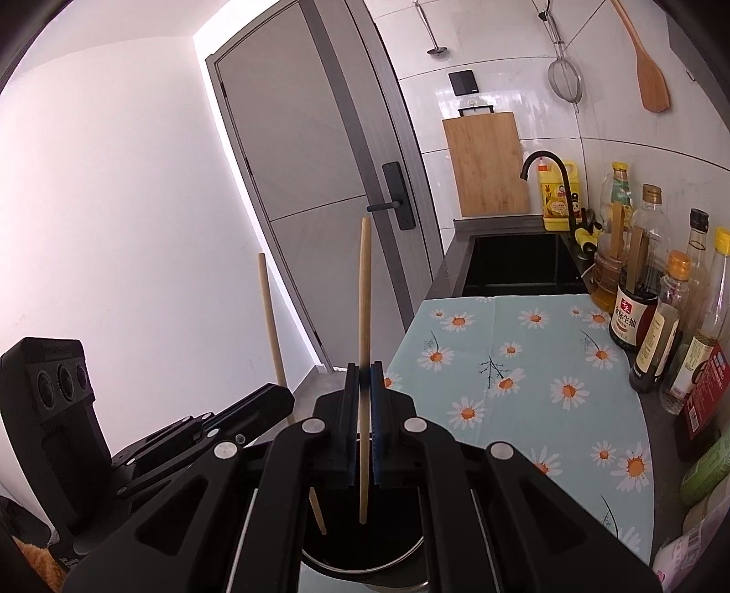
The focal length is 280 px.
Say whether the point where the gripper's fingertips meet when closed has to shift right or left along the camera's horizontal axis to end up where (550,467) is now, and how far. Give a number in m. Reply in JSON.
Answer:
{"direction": "right", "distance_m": 0.216}

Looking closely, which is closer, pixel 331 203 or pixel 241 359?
pixel 331 203

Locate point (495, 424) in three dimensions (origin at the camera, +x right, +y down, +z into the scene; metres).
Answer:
(0.174, 0.158, 0.312)

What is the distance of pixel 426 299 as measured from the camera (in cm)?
64.3

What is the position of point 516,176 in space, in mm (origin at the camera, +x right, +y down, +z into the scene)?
(520, -429, 773)

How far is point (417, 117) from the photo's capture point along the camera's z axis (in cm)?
82.6

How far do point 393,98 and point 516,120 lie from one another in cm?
44.3

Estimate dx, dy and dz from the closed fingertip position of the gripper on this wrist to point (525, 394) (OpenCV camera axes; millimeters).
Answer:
(228, 92, 203)

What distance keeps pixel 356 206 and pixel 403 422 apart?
117.3 cm

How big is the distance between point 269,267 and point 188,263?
1.695 feet

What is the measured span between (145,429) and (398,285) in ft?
4.524

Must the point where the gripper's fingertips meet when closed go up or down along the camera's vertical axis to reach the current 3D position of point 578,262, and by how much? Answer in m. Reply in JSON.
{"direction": "up", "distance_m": 0.141}

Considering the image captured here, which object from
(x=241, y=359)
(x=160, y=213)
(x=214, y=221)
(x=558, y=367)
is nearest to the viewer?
(x=558, y=367)

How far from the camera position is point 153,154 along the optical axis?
900 millimetres

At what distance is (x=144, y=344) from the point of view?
93.4cm

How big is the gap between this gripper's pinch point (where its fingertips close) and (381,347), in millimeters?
1468

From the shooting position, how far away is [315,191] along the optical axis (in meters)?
1.201

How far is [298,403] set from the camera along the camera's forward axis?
168.9 centimetres

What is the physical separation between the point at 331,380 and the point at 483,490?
1.833 metres

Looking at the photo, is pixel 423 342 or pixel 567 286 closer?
pixel 423 342

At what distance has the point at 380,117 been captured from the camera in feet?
2.923

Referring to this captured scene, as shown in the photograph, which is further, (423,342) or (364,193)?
(364,193)

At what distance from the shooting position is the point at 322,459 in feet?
0.226

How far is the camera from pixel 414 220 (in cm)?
107.8

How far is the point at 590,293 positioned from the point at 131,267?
1.525m

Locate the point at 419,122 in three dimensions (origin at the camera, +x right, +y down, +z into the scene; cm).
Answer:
(20.6, -64.5, 83.3)

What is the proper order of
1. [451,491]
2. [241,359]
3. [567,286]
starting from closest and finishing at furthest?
[451,491] → [567,286] → [241,359]
